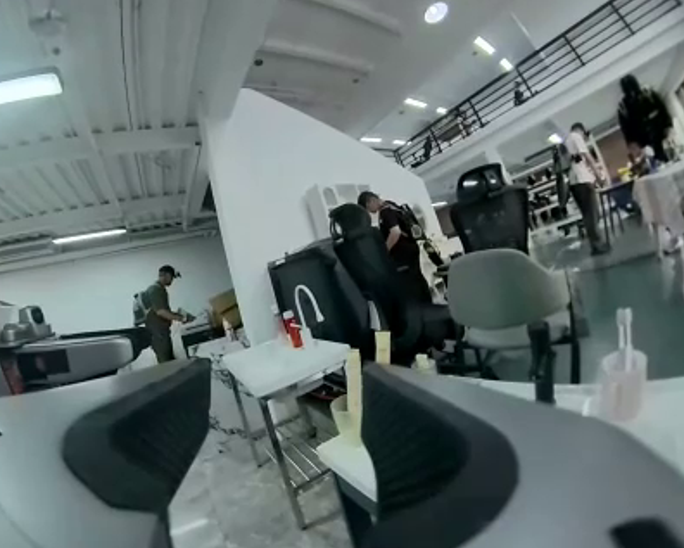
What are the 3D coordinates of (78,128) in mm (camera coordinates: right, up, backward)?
(-2215, 1219, -1292)

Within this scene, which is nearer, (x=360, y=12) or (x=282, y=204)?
(x=282, y=204)

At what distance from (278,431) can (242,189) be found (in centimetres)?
178.8

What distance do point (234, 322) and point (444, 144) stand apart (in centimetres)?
614.3

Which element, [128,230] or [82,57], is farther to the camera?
[128,230]

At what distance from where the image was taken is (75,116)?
1162mm

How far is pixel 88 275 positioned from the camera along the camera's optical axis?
3115 millimetres

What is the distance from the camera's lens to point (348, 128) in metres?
6.646

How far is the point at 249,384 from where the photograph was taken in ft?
3.261

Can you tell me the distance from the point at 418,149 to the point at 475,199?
5759mm

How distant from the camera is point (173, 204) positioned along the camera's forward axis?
334.5cm

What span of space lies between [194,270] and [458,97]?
22.775ft

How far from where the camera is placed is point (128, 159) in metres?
2.043

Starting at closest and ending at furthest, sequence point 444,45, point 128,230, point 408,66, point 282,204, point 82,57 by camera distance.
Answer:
point 82,57 < point 282,204 < point 128,230 < point 444,45 < point 408,66

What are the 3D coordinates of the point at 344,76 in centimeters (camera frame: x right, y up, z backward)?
(29.0, 495.4, -561.1)

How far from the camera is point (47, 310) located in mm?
2606

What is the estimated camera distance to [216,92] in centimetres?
148.7
